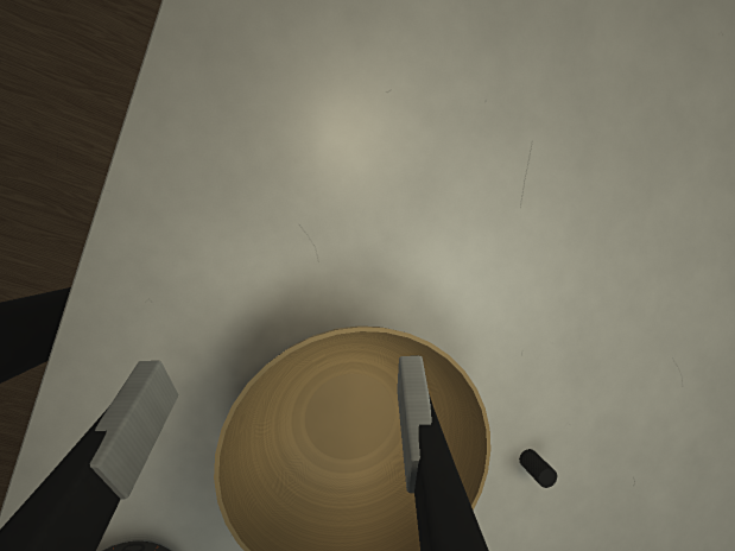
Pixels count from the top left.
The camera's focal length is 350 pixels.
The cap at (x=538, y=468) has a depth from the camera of 319 mm.
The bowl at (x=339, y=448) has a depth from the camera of 307 mm.
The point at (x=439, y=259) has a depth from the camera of 308 mm.
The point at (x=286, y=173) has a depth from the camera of 279 mm.
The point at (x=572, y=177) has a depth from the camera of 319 mm.
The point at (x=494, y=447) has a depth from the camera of 337 mm.
